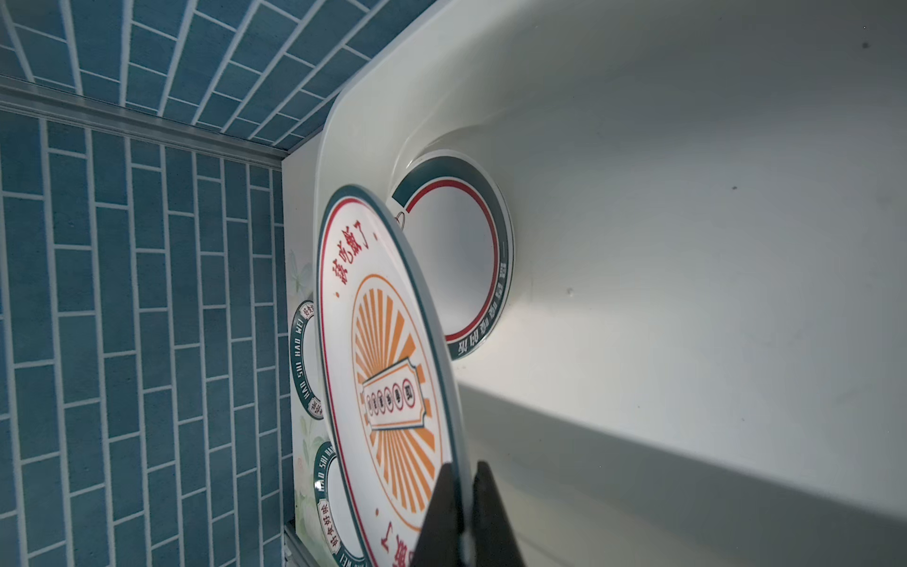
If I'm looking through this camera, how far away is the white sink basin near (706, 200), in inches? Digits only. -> 6.8
